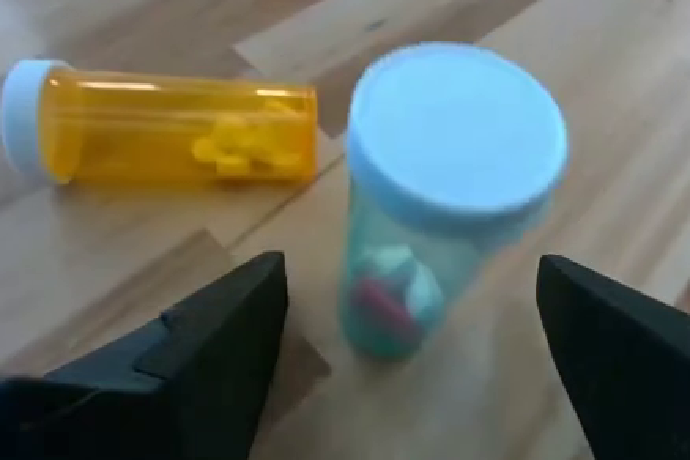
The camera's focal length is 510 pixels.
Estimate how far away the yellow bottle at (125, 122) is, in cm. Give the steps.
True size ≈ 6.3 cm
Opposite edges: (0, 121), (315, 125)
Apparent size = √((315 − 0)² + (125 − 121)²) = 315 px
Distance from the camera = focal length × true size ÷ apparent size = 510 × 6.3 ÷ 315 = 10.2 cm
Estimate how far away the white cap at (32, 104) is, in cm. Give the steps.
True size ≈ 2.5 cm
Opposite edges: (28, 177), (36, 59)
Apparent size = √((36 − 28)² + (177 − 59)²) = 118 px
Distance from the camera = focal length × true size ÷ apparent size = 510 × 2.5 ÷ 118 = 10.8 cm
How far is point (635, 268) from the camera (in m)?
0.126
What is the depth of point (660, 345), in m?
0.068
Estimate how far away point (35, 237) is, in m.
0.112
